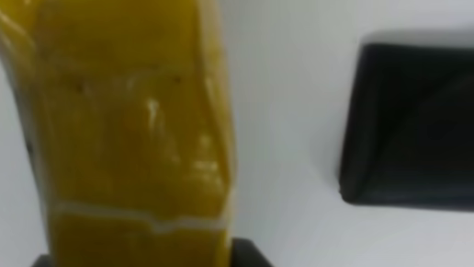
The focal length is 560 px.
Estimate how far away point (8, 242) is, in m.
0.30
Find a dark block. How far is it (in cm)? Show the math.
Location: (409, 129)
Endpoints: (405, 206), (414, 44)
Apparent span = √((414 − 405)² + (206 − 44)²) = 162 px
Physical span ≈ 7.3 cm
Distance from the camera = focal length × physical span / apparent span = 560 × 7.3 / 162 = 25.2 cm
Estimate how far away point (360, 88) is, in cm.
26.2
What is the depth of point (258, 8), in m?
0.26
